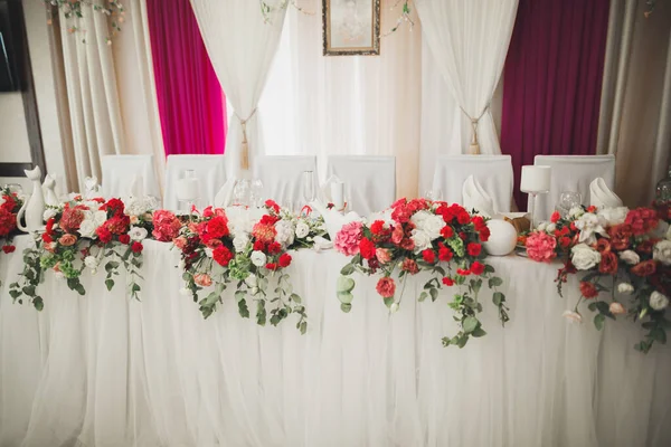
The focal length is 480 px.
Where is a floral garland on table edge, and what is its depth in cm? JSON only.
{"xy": [424, 253], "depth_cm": 162.3}
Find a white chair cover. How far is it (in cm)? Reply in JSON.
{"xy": [573, 178], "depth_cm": 306.8}
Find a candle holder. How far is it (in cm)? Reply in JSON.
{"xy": [535, 186], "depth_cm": 207.3}
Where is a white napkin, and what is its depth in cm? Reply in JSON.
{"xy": [476, 198], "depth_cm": 197.4}
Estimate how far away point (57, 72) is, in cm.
446.8
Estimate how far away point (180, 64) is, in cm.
434.4
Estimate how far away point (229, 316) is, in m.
1.930
